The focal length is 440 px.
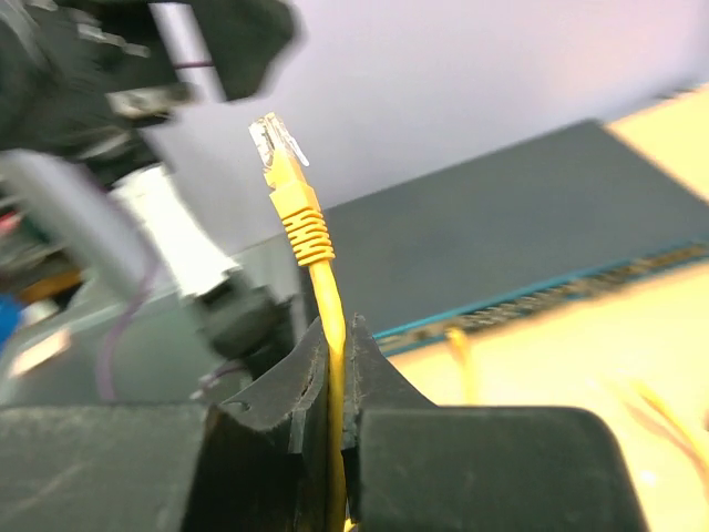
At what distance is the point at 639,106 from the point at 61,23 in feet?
2.83

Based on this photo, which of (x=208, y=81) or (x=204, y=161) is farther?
(x=204, y=161)

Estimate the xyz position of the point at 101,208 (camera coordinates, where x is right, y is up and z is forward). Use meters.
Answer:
(-0.397, 0.094, 0.675)

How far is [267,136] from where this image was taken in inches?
4.82

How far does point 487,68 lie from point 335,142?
0.859ft

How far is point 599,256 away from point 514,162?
223mm

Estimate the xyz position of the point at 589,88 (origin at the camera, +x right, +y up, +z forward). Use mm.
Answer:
(389, 302, 722)

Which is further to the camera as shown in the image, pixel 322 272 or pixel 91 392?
pixel 91 392

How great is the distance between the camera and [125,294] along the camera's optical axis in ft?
2.42

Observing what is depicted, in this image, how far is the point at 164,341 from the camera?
0.68m

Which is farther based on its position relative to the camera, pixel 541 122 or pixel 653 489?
pixel 541 122

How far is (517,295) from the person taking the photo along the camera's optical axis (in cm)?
46.5

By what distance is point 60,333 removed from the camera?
77.2 cm

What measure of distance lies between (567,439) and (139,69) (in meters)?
0.26

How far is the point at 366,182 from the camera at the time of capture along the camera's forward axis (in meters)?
0.75

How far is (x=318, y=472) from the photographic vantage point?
77mm

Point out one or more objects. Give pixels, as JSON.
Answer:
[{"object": "yellow cable", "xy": [328, 333]}]

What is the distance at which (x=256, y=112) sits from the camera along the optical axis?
25.56 inches
